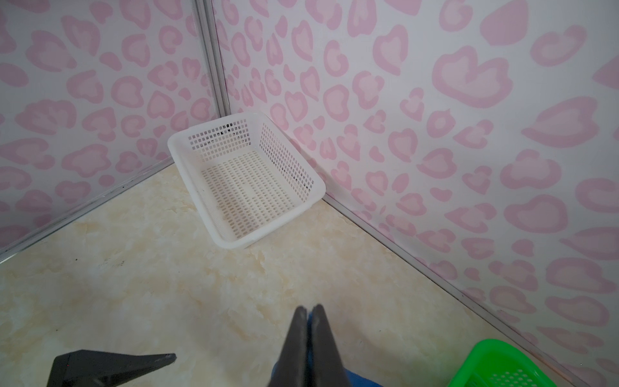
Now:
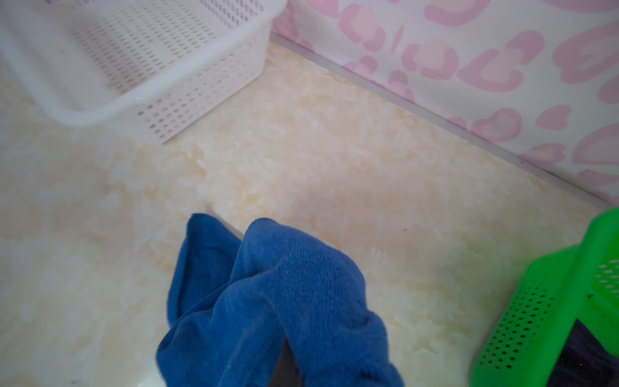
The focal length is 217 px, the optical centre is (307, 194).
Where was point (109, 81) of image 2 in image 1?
[218, 204]
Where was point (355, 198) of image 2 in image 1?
[350, 303]
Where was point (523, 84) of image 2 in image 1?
[451, 251]
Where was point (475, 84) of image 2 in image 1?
[426, 243]
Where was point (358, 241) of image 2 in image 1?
[350, 333]
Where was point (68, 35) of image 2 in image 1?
[200, 173]
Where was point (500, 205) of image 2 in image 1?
[442, 324]
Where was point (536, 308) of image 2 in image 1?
out of view
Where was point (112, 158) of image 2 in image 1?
[213, 252]
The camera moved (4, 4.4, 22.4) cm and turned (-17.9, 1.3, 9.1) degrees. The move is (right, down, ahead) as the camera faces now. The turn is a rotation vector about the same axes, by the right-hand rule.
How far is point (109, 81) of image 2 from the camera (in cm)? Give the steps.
Same point in image 1: (218, 204)
Lens distortion: small, but non-square pixels can throw off triangulation
Depth ≈ 31.5 cm
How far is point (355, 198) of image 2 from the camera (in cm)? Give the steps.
Same point in image 1: (350, 303)
Lens distortion: small, but non-square pixels can throw off triangulation
Depth ≈ 28.6 cm
